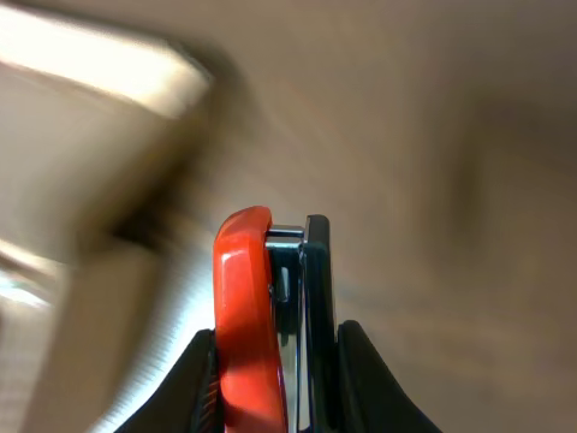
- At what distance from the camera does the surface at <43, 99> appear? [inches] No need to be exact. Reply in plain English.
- In this image, the depth of the surface at <43, 99> is roughly 11 inches.
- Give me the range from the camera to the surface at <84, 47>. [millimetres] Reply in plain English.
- Seen from the camera, the surface at <84, 47> lies at a depth of 264 millimetres.
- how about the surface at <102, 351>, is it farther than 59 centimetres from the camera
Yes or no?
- No
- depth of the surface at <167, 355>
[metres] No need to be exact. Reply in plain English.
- The surface at <167, 355> appears at a camera distance of 0.28 metres.
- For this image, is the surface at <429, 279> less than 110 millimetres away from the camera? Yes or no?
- No
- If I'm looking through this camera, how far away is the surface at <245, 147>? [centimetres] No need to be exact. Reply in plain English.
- In this image, the depth of the surface at <245, 147> is roughly 27 centimetres.
